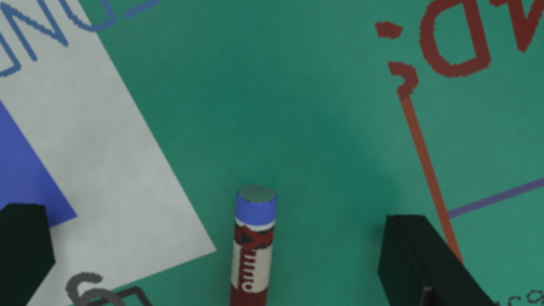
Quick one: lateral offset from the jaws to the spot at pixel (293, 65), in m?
Best guess: 0.019 metres to the right.
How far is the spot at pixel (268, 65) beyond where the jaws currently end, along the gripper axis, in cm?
Around 0.9 centimetres to go.
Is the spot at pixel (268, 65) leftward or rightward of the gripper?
Looks like right.
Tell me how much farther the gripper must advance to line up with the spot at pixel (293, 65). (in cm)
Roughly 0.9 centimetres.
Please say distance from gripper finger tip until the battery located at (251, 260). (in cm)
That's about 1.1 centimetres.
